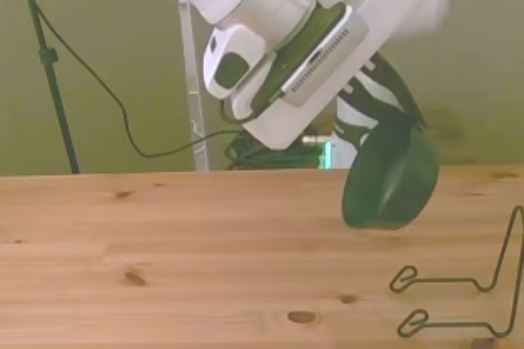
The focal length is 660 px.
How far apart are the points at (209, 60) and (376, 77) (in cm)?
14.7
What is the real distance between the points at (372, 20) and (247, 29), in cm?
10.8
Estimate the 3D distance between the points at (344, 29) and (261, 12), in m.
0.081
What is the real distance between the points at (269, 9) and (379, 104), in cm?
15.0
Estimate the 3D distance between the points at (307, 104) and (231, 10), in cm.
11.4
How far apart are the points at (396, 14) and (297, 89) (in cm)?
10.1
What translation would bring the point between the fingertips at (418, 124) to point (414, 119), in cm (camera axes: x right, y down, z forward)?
-0.7, -0.2, -1.7
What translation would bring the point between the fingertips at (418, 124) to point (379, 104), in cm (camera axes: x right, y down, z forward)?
-4.2, -1.4, -3.1
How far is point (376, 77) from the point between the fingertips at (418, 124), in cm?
7.5
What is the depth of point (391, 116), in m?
0.604
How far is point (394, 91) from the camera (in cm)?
58.9
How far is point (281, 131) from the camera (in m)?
0.590
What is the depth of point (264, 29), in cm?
50.8
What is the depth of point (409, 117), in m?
0.608
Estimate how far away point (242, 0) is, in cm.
49.3
